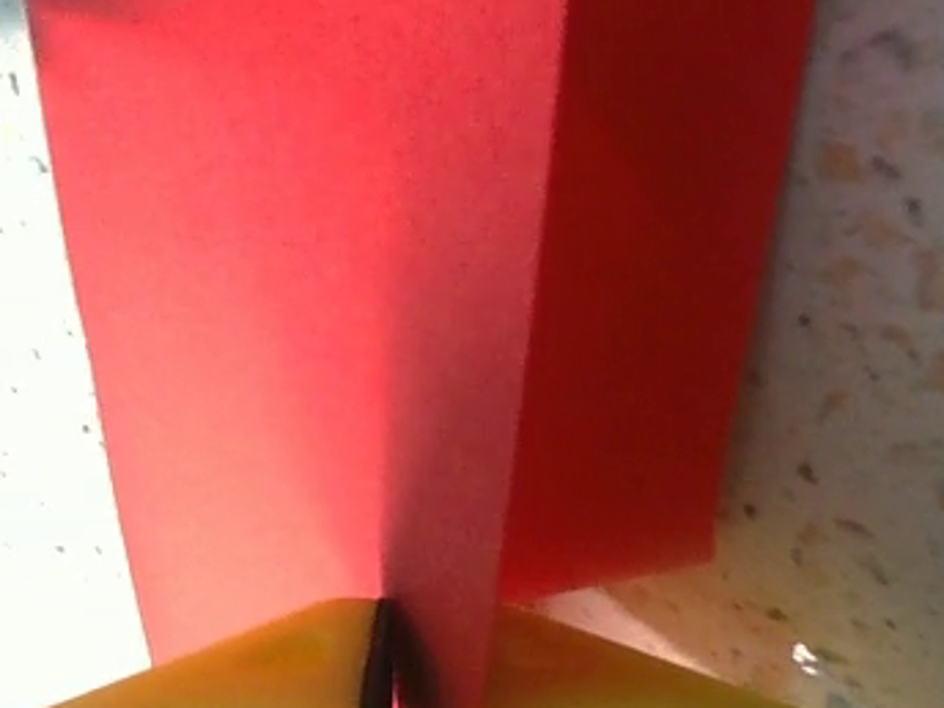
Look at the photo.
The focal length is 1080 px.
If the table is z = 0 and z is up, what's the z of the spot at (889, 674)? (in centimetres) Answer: 0
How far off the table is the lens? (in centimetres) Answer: 6
